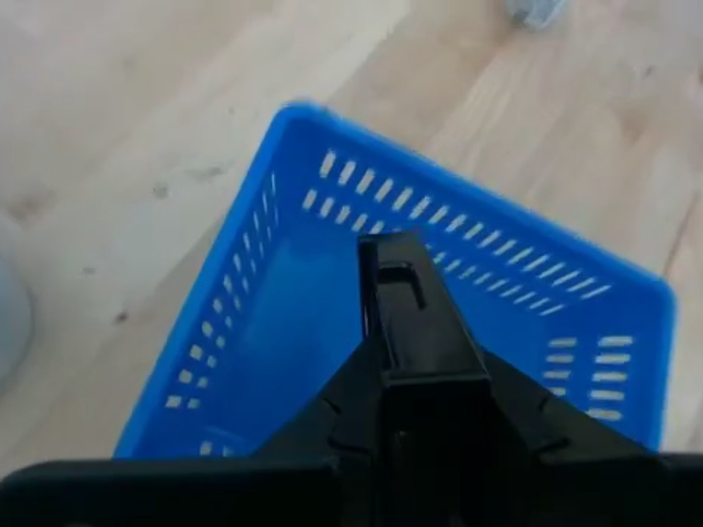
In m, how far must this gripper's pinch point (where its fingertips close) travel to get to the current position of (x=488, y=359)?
0.024

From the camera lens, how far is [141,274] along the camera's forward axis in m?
0.170

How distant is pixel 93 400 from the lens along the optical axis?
15.6cm

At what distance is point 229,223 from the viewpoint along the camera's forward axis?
0.128 meters

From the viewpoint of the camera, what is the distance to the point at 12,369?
0.486 feet

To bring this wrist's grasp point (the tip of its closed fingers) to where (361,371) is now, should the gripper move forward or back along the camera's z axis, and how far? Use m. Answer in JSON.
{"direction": "back", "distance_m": 0.025}

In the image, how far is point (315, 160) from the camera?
0.157 metres

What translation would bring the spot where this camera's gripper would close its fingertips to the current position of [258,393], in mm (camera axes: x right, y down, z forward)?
(-47, 25, 58)

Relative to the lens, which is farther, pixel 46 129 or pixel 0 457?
pixel 46 129

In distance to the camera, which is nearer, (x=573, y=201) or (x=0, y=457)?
(x=0, y=457)

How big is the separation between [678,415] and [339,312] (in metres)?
0.178

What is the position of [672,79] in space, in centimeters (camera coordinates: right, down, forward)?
(20.0, -11.4, 28.6)

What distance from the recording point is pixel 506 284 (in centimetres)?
19.4

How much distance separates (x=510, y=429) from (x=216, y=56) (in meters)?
0.193

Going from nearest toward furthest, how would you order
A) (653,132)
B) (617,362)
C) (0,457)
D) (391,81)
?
1. (0,457)
2. (617,362)
3. (391,81)
4. (653,132)

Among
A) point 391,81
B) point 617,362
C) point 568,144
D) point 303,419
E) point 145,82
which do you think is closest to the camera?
point 303,419

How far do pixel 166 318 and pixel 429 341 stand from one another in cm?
11.7

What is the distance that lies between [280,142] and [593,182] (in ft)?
0.601

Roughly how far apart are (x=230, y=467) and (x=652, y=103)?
325 millimetres

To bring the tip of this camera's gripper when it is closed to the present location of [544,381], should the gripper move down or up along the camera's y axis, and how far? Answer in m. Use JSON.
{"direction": "down", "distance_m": 0.030}

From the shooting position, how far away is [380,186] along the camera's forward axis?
16.2 cm

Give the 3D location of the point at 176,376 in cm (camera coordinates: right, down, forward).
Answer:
(-4.4, 2.9, 12.0)

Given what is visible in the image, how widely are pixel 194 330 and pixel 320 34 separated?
6.20 inches

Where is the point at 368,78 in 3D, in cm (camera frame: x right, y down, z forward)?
(0.8, -8.6, 22.1)

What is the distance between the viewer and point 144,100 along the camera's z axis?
187 mm

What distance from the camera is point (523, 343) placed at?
0.202 m

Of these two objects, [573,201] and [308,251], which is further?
[573,201]
